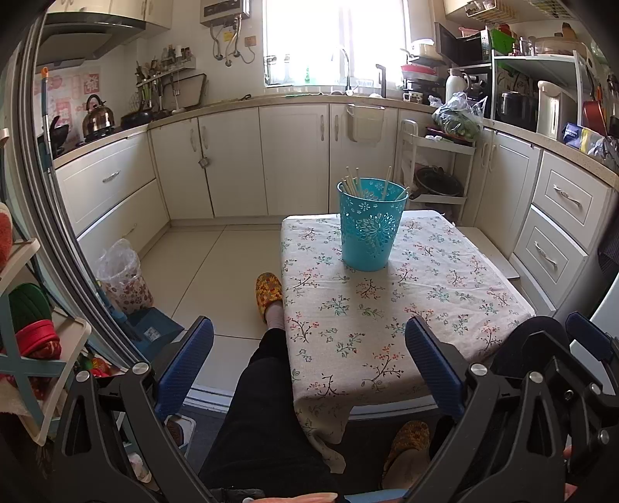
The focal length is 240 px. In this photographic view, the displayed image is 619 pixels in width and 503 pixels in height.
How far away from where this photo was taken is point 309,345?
33.2 cm

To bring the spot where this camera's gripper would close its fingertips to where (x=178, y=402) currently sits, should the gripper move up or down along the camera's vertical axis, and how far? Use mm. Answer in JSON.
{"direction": "down", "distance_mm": 24}

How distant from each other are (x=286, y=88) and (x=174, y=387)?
6.116 feet

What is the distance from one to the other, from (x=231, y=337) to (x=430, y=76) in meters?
1.776

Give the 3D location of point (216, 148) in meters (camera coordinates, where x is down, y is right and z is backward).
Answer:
(-0.592, -0.527, -1.214)

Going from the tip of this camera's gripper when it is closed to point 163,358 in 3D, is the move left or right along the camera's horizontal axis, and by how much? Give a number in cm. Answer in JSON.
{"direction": "left", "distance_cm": 5.6}

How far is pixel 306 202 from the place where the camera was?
139.9 centimetres

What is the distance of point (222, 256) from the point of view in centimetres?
124.9

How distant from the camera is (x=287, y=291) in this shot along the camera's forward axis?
0.433 m

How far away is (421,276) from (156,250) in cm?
147.6

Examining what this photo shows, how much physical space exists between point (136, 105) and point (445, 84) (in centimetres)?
228.1

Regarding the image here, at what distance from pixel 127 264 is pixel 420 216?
112.7 centimetres

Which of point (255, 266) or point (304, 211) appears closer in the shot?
point (255, 266)

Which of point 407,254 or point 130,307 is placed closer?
point 407,254

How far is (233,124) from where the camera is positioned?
113.2 centimetres

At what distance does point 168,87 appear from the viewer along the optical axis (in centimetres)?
129.1

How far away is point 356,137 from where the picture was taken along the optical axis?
1065 millimetres

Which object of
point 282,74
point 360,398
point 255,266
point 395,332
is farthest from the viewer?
point 282,74

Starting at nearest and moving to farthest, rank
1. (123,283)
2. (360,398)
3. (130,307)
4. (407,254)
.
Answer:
(360,398) < (407,254) < (123,283) < (130,307)

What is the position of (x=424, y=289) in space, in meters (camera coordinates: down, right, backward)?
(0.074, 0.229, -0.424)

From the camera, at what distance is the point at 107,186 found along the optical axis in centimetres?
87.4

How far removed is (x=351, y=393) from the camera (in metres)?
0.271

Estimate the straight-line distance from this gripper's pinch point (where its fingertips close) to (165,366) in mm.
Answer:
81

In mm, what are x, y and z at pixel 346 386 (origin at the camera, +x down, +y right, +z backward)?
(177, 51, -274)

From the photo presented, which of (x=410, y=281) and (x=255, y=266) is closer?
(x=410, y=281)

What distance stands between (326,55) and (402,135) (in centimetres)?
95.3

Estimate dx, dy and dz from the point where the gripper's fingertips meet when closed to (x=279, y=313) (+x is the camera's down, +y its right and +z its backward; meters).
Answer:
(0.173, -0.094, -0.646)
